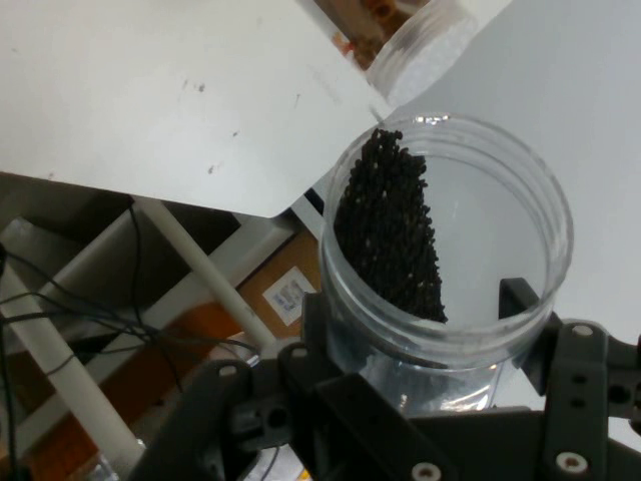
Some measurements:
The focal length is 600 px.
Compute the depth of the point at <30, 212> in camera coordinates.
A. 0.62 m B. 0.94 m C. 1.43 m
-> C.
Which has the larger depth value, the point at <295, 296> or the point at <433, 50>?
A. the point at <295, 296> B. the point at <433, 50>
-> A.
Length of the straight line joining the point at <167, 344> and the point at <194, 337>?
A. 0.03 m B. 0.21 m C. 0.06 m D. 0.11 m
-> C.
